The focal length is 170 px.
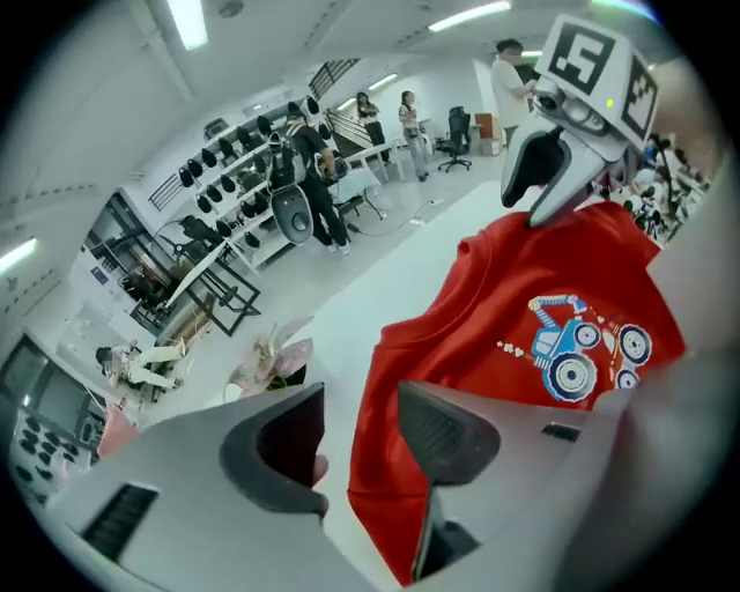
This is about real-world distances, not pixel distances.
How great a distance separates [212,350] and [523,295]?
2593 millimetres

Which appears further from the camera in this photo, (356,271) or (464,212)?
(356,271)

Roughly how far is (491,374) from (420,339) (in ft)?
0.234

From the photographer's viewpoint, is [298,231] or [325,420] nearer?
[325,420]

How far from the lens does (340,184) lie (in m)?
1.653

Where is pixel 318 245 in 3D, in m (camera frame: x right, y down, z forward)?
(-0.660, -0.704, 2.328)

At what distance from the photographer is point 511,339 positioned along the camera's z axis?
13.3cm

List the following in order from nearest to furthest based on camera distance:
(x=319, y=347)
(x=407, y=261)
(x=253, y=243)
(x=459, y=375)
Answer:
(x=459, y=375), (x=319, y=347), (x=407, y=261), (x=253, y=243)

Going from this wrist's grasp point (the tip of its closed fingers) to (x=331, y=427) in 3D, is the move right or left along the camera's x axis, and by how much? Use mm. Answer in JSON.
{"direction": "left", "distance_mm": 40}

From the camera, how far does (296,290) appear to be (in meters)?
1.805

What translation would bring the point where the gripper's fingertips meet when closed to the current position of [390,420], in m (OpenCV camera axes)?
(0.013, 0.054, 0.022)

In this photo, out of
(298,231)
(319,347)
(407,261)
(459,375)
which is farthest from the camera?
(298,231)

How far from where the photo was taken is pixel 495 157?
106.52 inches

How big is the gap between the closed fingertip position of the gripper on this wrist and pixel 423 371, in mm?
57

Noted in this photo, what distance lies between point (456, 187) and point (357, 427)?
3059 mm

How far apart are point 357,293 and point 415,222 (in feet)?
6.521

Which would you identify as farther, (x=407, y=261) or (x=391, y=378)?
(x=407, y=261)

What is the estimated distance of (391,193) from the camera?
108.30 inches

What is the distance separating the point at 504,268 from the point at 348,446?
0.760ft

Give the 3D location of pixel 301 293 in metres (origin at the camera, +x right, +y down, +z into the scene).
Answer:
(-0.675, -0.032, 1.752)

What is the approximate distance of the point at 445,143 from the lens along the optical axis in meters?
2.379

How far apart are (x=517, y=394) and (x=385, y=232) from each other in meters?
2.040

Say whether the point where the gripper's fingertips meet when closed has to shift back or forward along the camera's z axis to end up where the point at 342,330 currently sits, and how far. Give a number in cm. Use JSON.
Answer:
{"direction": "forward", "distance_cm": 9.4}

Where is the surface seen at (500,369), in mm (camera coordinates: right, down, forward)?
(116, 64, 123)

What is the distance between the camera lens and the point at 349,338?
7.64 inches

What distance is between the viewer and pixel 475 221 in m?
0.254

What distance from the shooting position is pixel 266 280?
220.6cm
